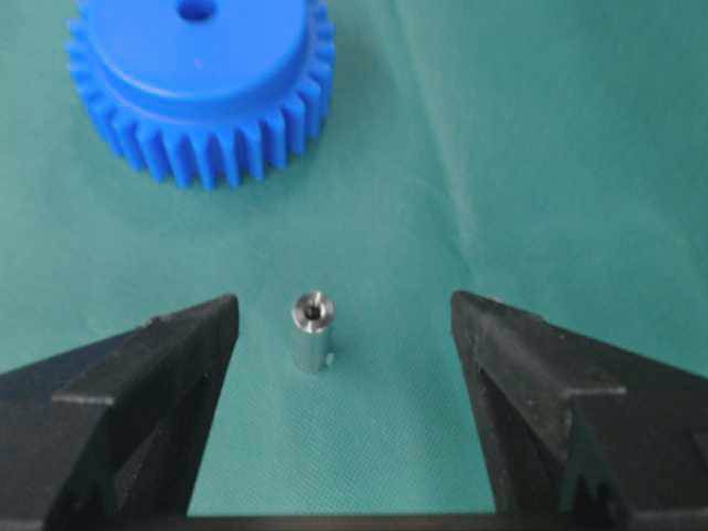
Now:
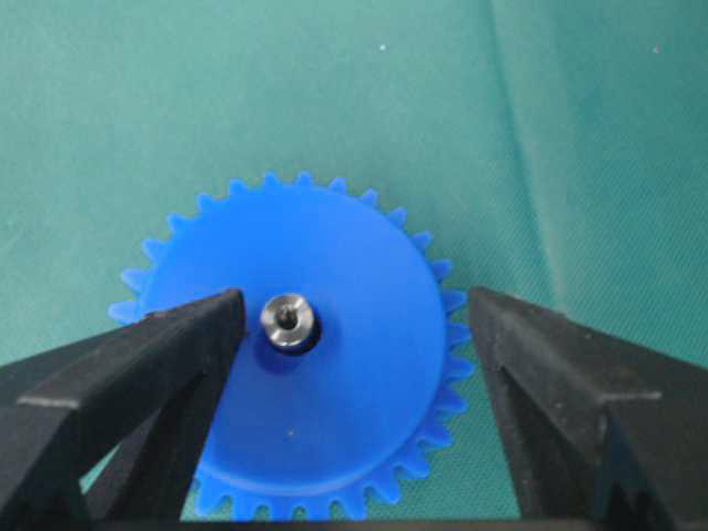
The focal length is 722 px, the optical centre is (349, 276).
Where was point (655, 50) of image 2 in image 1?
out of view
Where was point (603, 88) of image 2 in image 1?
out of view
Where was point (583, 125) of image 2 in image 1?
out of view
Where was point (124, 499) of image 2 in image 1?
on the gripper
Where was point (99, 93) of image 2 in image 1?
out of view
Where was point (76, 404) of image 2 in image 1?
on the gripper
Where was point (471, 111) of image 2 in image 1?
out of view
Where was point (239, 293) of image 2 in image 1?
moved
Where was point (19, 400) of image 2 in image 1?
on the gripper
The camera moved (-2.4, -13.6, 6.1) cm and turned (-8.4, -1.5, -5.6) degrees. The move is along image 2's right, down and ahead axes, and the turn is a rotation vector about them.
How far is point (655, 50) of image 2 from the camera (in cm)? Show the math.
Same point in image 1: out of view, so can't triangulate
Depth by eye: about 21.7 cm
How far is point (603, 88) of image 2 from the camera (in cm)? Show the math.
Same point in image 1: out of view, so can't triangulate
Depth by eye: about 21.3 cm
